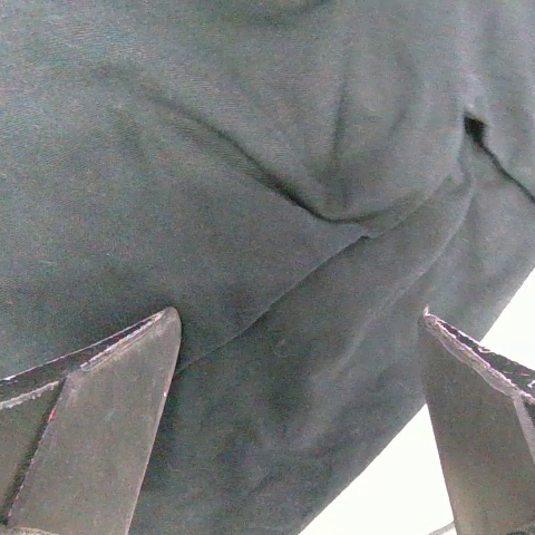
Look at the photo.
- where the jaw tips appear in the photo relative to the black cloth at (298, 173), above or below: below
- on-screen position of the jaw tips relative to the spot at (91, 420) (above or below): above
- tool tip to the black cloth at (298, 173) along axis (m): 0.046
